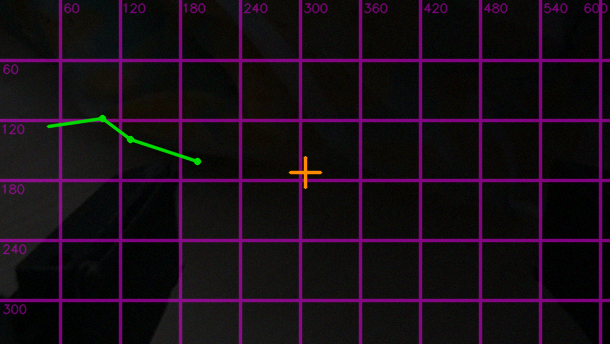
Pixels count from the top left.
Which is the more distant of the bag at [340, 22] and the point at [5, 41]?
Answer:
point at [5, 41]
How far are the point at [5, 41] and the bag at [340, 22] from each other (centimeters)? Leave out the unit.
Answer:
18.0
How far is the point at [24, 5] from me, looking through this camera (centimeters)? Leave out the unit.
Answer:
19.4
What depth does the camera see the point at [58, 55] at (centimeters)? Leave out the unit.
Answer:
17.9
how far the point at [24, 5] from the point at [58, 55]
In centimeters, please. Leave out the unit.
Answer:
3.3
